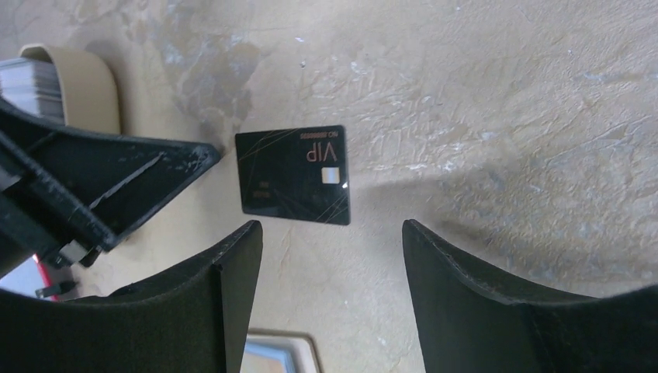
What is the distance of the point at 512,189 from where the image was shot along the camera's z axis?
0.135 metres

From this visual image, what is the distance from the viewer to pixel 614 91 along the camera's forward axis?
0.113 meters

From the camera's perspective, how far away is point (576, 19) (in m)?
0.115

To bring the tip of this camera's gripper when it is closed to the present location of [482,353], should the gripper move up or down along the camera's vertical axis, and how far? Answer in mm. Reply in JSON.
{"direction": "down", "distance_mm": 18}

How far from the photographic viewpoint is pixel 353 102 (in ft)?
0.553

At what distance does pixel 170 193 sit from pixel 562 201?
19.8 cm

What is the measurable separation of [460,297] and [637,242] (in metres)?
0.083

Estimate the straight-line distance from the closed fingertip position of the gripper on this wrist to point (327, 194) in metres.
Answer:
0.040

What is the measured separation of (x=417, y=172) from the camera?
15.6 cm

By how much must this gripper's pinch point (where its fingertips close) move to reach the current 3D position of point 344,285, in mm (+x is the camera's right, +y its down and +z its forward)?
(7, 37, 41)

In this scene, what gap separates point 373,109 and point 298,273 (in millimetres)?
110

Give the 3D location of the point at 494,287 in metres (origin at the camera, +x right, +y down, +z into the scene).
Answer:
(0.036, 0.021, 0.076)

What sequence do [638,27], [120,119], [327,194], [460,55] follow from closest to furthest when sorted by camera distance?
1. [638,27]
2. [460,55]
3. [327,194]
4. [120,119]

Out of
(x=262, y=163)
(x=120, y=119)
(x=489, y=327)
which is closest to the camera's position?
(x=489, y=327)

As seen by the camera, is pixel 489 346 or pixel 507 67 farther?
pixel 507 67

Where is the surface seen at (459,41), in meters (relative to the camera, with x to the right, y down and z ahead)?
(0.051, -0.062, 0.137)

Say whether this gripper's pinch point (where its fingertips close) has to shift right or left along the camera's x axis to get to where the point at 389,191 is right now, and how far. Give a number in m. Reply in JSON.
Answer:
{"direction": "right", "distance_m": 0.028}

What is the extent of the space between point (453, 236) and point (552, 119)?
0.061m

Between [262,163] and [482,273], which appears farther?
[262,163]

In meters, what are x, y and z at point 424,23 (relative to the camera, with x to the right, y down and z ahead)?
(0.038, -0.072, 0.144)

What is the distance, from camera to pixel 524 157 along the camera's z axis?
0.131 meters

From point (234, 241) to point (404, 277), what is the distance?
3.61 inches

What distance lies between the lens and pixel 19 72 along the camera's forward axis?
0.834ft

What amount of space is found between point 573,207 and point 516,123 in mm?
38

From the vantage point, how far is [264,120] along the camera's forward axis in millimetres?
203

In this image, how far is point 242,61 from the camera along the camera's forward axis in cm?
20.6

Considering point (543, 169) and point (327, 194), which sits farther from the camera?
point (327, 194)
